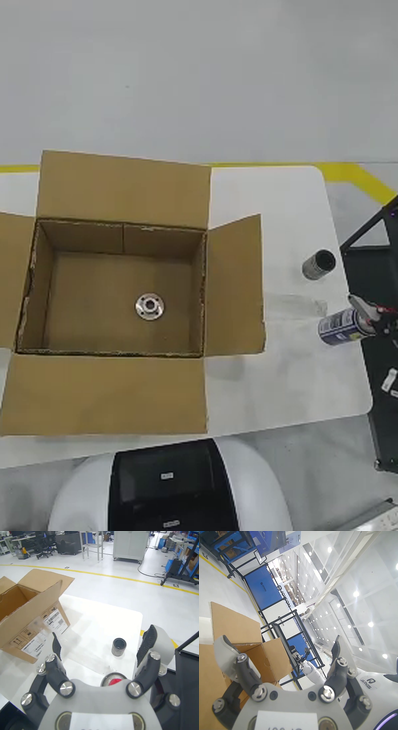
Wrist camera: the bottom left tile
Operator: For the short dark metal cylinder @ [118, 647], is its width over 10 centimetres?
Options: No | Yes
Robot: No
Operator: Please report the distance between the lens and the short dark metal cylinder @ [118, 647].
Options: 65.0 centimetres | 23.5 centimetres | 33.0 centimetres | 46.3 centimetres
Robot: 33.0 centimetres
